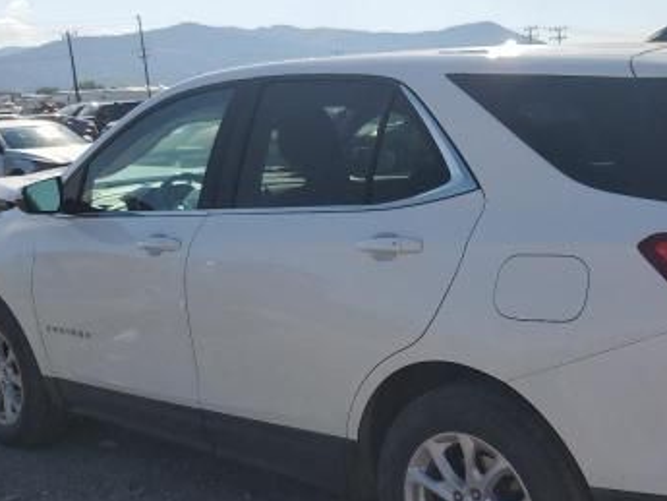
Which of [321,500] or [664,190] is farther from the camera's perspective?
[321,500]

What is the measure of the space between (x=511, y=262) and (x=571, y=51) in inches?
32.3

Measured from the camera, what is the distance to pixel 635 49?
3.24 metres

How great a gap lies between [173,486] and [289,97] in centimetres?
191

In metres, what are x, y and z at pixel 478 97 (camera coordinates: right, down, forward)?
(0.47, -0.49, 3.28)

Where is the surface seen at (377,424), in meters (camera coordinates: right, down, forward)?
(0.15, 0.60, 3.45)

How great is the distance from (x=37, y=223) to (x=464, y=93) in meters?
2.45

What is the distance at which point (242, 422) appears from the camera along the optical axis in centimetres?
389

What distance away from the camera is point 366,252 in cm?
335

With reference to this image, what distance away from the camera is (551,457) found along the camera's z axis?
2.89 m

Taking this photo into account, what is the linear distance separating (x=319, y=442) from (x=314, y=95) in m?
1.28

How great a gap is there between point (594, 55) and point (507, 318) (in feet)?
2.97

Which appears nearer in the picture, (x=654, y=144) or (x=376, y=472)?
(x=654, y=144)

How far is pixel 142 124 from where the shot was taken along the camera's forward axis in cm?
453

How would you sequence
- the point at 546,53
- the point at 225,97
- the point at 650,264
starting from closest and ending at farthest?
the point at 650,264 → the point at 546,53 → the point at 225,97

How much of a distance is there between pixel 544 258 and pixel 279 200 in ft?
4.10

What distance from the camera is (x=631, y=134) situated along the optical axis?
114 inches

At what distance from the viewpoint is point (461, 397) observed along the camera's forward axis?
121 inches

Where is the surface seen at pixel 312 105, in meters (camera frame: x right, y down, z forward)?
(-0.07, -0.54, 3.86)

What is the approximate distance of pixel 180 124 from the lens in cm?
438

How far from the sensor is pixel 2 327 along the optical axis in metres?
5.21

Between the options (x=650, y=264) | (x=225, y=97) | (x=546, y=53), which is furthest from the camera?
(x=225, y=97)

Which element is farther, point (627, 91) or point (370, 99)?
point (370, 99)
